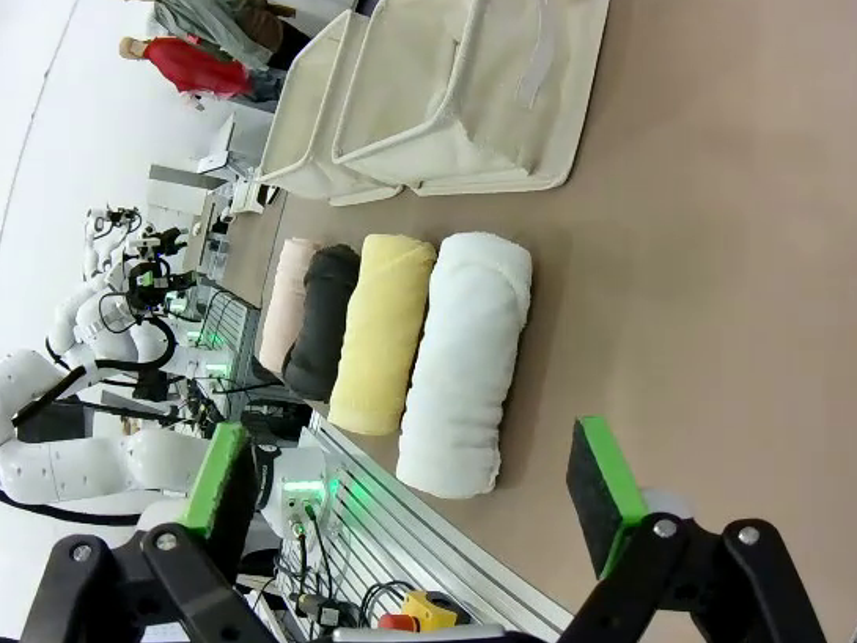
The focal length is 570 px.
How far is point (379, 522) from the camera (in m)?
0.87
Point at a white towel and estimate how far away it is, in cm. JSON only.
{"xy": [481, 275], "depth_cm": 42.7}
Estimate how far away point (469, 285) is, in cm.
42.7
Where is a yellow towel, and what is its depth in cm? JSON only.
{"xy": [384, 321], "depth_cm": 57.6}
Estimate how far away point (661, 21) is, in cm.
39.7
